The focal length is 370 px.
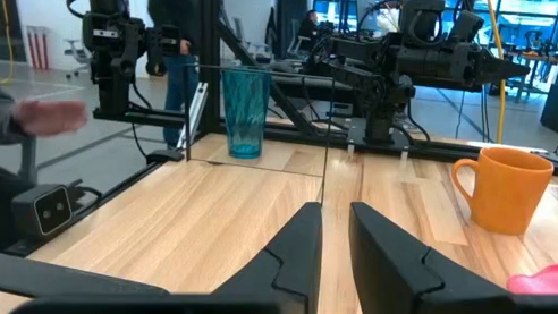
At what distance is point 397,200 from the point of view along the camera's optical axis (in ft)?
1.772

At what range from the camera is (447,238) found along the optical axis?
448mm

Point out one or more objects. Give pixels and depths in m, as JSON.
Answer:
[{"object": "orange mug", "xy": [506, 187], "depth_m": 0.439}]

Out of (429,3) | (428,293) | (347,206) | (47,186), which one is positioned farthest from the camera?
(429,3)

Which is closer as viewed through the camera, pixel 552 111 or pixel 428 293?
pixel 428 293

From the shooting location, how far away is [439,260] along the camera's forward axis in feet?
0.225

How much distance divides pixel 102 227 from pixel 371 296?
0.423 m

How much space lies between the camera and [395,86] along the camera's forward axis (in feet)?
2.245

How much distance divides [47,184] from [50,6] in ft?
18.181

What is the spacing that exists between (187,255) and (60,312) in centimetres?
37.7

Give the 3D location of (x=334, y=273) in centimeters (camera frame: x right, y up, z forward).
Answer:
(5.7, -12.0, 37.5)

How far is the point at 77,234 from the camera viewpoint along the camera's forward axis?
42.5cm

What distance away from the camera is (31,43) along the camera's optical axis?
495.6cm

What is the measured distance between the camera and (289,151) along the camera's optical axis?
0.722 meters

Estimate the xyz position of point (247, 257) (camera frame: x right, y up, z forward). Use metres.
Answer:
(-0.032, -0.107, 0.394)

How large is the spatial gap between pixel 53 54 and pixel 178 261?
18.598 ft

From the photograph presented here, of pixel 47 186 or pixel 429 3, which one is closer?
pixel 47 186

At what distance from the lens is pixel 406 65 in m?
0.626
